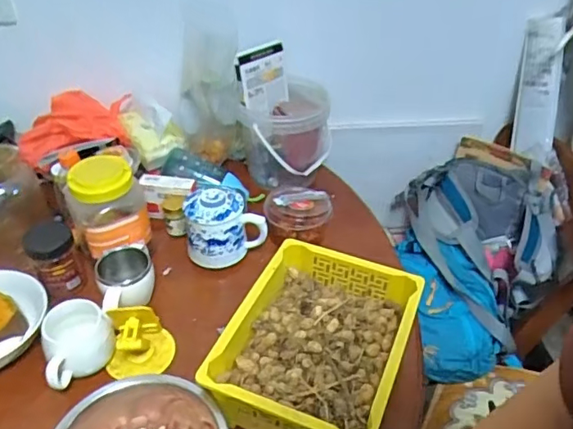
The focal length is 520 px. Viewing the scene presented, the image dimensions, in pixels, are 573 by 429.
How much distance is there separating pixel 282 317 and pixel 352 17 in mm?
399

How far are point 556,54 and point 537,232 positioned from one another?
1.199ft

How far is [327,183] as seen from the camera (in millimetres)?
1010

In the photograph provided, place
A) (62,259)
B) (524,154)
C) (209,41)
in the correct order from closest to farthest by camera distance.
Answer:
(62,259)
(209,41)
(524,154)

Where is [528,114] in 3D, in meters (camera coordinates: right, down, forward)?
(0.482, -0.200, 1.043)

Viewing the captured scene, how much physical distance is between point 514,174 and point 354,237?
33.9cm

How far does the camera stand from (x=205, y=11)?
864mm

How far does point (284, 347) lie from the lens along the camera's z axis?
67.5 cm

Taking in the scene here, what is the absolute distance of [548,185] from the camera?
3.491ft

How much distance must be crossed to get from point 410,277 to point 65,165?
574 millimetres

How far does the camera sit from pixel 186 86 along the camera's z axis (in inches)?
38.07

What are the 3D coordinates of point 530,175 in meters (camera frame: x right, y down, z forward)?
(0.487, -0.078, 1.048)

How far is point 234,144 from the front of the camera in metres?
1.056

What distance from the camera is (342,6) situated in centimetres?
59.0

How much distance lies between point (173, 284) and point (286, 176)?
30.5 centimetres

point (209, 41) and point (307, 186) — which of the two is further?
point (307, 186)

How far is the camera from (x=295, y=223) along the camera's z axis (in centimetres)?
88.9

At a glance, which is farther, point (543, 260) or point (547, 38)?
point (543, 260)

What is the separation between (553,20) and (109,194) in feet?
2.535

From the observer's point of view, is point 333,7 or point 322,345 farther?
point 322,345

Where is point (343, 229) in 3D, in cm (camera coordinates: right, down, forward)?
(11.4, 3.0, 105.2)

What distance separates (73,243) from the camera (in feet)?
2.674

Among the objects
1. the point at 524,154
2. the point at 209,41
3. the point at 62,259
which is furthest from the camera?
the point at 524,154
